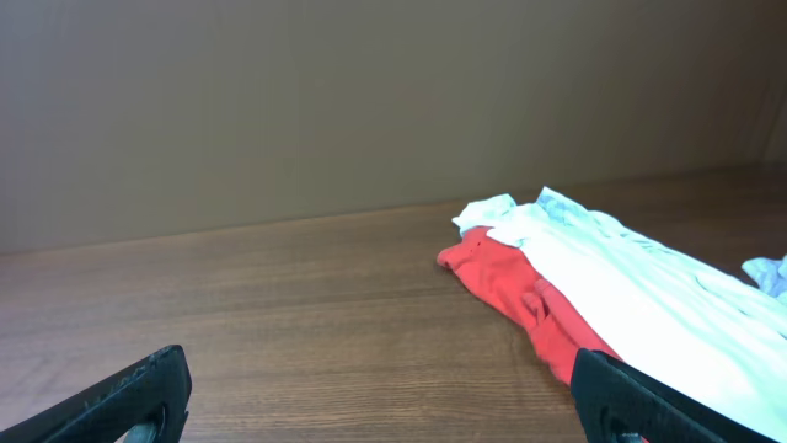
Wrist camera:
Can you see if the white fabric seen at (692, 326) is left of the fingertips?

no

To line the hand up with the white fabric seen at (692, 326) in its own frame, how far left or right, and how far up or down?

right 21.8cm, down 11.8cm

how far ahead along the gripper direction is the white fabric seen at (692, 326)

15.8cm

